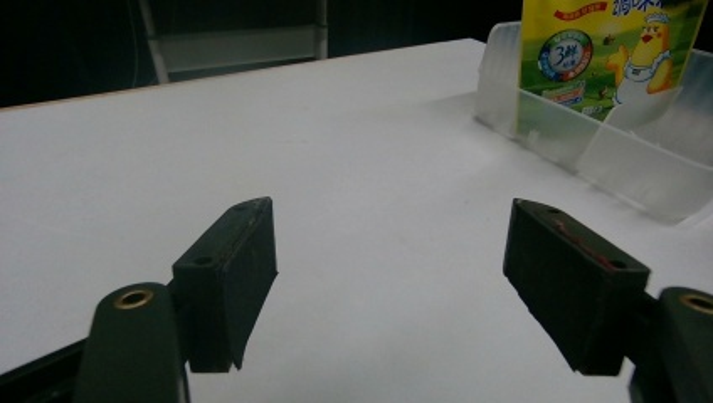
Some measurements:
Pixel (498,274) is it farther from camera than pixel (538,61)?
No

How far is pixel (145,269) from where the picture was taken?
212 mm

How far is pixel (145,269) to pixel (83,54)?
1581 mm

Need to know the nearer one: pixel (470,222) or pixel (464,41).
Pixel (470,222)

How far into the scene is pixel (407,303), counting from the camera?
207 mm

